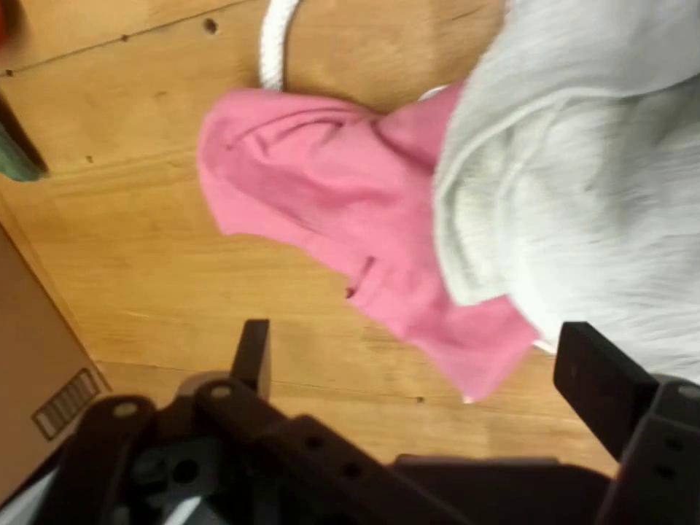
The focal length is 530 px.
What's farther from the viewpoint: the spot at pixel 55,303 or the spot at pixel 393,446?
The spot at pixel 55,303 is the more distant one.
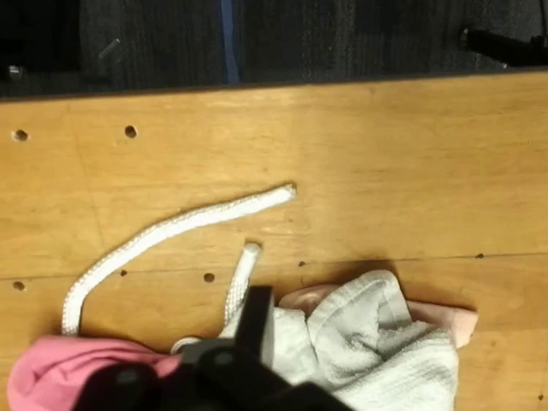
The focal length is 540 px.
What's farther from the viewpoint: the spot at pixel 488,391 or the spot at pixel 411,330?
The spot at pixel 488,391 is the more distant one.
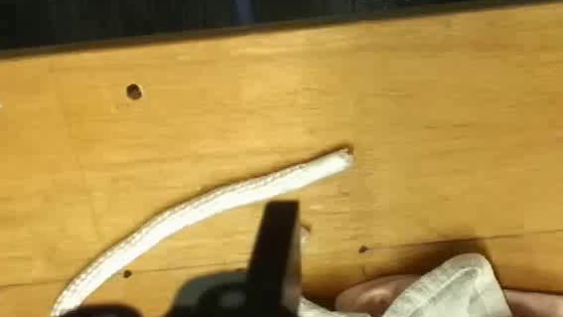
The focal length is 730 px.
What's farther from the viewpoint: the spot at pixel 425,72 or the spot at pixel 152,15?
The spot at pixel 152,15 is the more distant one.
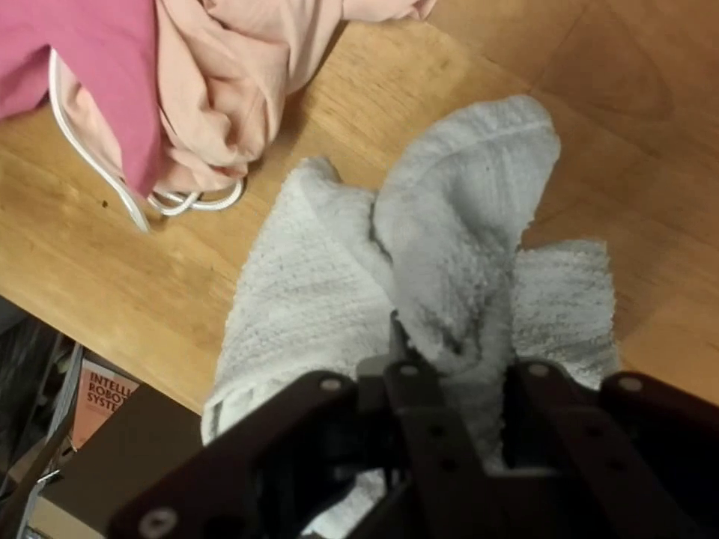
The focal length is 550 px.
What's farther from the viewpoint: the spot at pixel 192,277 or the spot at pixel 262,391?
The spot at pixel 192,277 is the more distant one.
